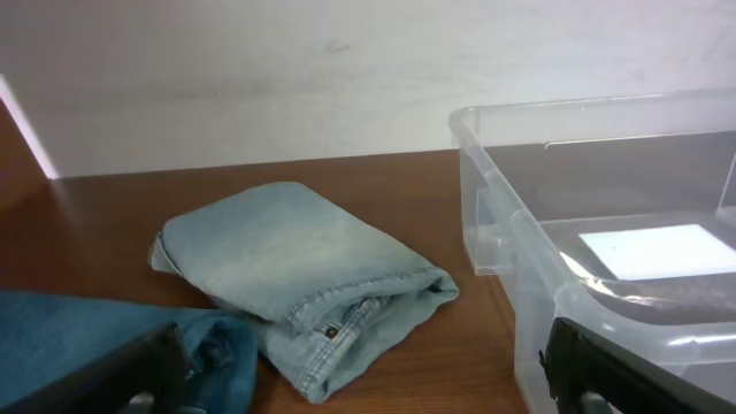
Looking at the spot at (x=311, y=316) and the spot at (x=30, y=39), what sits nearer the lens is the spot at (x=311, y=316).
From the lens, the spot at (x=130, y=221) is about 50.0 cm away.
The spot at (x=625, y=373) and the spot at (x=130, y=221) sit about 56.8 cm from each other.
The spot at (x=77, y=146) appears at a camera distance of 62.2 cm.
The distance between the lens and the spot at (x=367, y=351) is 28.1 cm.
